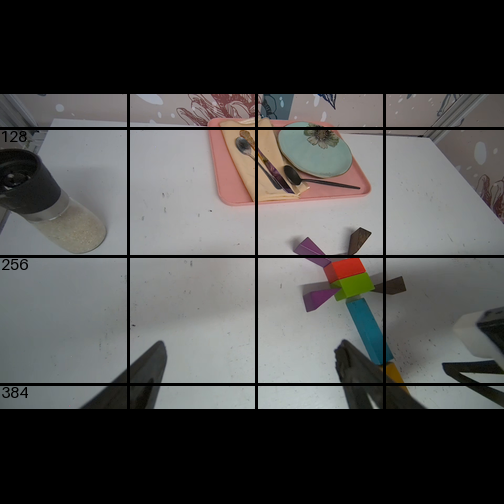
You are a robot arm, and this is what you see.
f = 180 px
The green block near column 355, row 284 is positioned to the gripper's right.
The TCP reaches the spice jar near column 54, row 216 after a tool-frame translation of 247 mm to the left, 20 mm up and 153 mm forward.
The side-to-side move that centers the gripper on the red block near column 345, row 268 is 165 mm to the right.
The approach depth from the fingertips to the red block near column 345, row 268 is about 200 mm.
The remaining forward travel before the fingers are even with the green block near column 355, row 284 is 180 mm.
